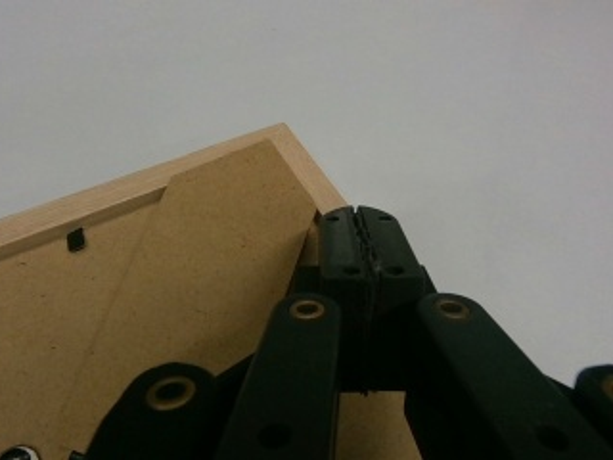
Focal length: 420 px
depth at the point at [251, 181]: 14.7 cm
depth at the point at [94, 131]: 16.9 cm
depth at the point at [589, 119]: 19.4 cm
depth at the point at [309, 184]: 14.8 cm
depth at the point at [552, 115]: 19.4 cm
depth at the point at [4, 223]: 12.8 cm
